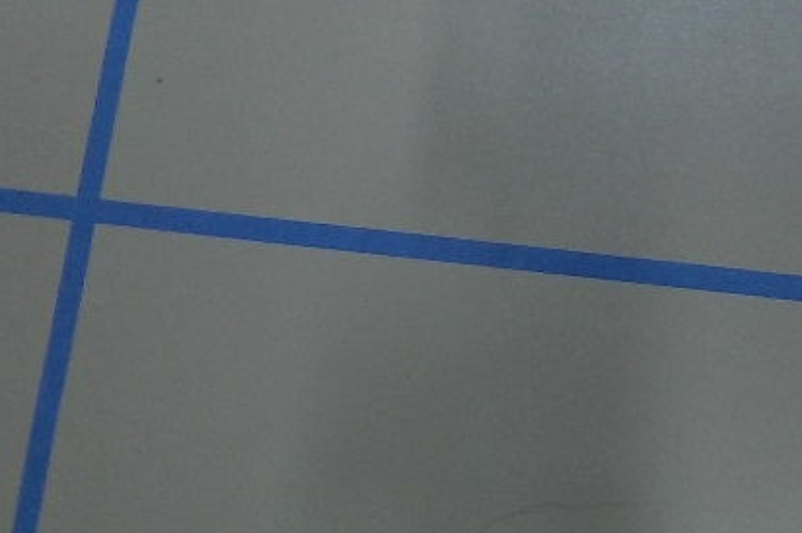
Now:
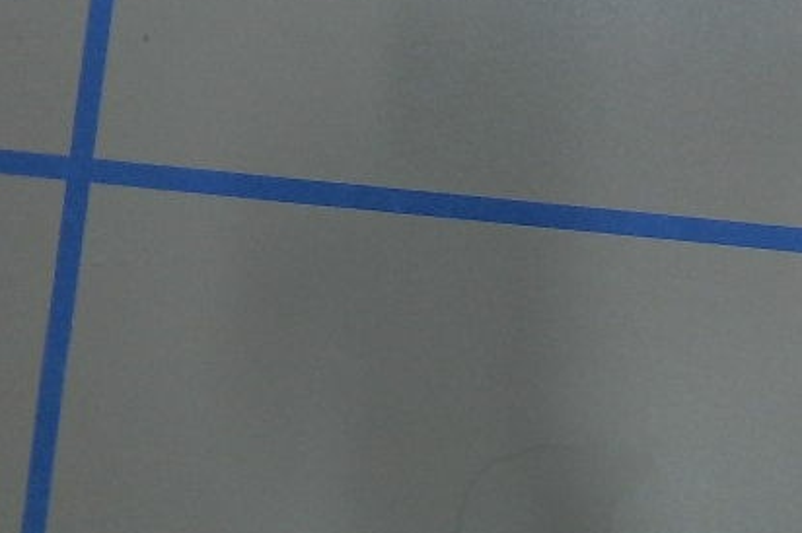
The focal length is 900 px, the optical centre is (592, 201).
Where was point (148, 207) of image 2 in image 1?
[152, 248]
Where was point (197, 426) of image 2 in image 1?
[189, 477]
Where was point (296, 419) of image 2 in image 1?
[291, 471]
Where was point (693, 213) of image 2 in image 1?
[707, 260]
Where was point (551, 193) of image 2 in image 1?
[560, 239]
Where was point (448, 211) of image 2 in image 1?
[454, 255]
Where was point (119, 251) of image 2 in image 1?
[120, 293]
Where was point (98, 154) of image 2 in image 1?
[106, 195]
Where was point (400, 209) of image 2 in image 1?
[405, 253]
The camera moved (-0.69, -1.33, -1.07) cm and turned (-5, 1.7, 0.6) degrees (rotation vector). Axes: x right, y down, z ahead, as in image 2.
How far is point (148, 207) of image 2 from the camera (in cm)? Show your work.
In image 1: (152, 248)
Lens distortion: small
With the camera's turn undone = (152, 248) rotated by (5, -1.7, -0.6) degrees = (119, 174)
Shift in y = 174 - 207 = -33 px
Pixels from centre = 174 - 201 = -27 px
Depth = (focal length × move down - pixels from centre × move ahead) / shift = (900 × (-1.33) - (-27) × (-1.07)) / (-33) = (-1197 - 28.89) / (-33) = -1225.89 / (-33) = 37.1 cm
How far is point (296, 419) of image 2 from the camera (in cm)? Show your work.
In image 1: (291, 471)
Lens distortion: small
With the camera's turn undone = (291, 471) rotated by (5, -1.7, -0.6) degrees = (270, 393)
Shift in x = 270 - 296 = -26 px
Pixels from centre = 270 - 592 = -322 px
Depth = (focal length × move right - pixels from centre × move ahead) / shift = (900 × (-0.69) - (-322) × (-1.07)) / (-26) = (-621 - 344.54) / (-26) = -965.54 / (-26) = 37.1 cm
